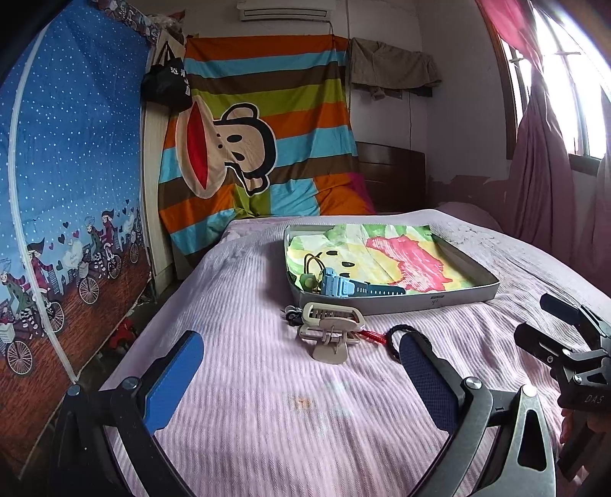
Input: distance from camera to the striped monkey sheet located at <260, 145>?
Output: 1.373 metres.
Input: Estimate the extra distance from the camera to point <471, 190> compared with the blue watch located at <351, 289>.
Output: 0.940 metres.
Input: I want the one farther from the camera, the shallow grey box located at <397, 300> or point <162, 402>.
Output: The shallow grey box located at <397, 300>.
